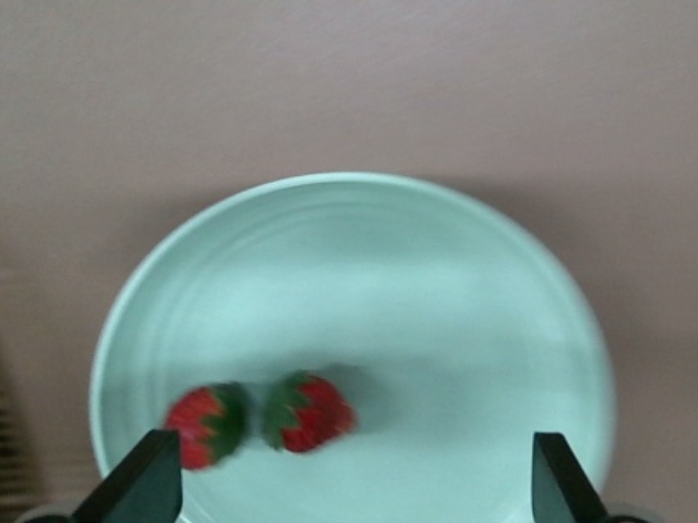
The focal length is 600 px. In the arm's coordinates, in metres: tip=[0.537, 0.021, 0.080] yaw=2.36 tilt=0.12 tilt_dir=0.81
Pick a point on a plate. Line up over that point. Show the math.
Plate: pixel (393, 286)
Spot straight below the gripper: (370, 331)
Error right in the image ≈ 0.009 m
Error up in the image ≈ 0.019 m
Image right, in the arm's axes = (cos(yaw), sin(yaw)) = (cos(2.36), sin(2.36)) = (-0.710, 0.704)
Image up, in the arm's axes = (-sin(yaw), cos(yaw)) = (-0.704, -0.710)
Move = error right × image right + error up × image up = 0.009 × (-0.710, 0.704) + 0.019 × (-0.704, -0.710) = (-0.020, -0.007) m
Goal = tip + move = (0.537, 0.021) + (-0.020, -0.007) = (0.517, 0.014) m
Length of the move = √((-0.020)² + (-0.007)²) = 0.021 m
Lined up to begin with (within 0.02 m)? 0.021 ≥ 0.02, so no
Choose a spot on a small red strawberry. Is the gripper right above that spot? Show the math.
Small red strawberry: pixel (307, 413)
Spot straight below the gripper: (370, 331)
Error right in the image ≈ -0.025 m
Error up in the image ≈ -0.026 m
Image right, in the arm's axes = (cos(yaw), sin(yaw)) = (cos(2.36), sin(2.36)) = (-0.710, 0.704)
Image up, in the arm's axes = (-sin(yaw), cos(yaw)) = (-0.704, -0.710)
Move = error right × image right + error up × image up = -0.025 × (-0.710, 0.704) + (-0.026) × (-0.704, -0.710) = (0.036, 0.001) m
Goal = tip + move = (0.537, 0.021) + (0.036, 0.001) = (0.573, 0.022) m
Length of the move = √(0.036² + 0.001²) = 0.036 m
Lined up (within 0.02 m)? 0.036 ≥ 0.02, so no
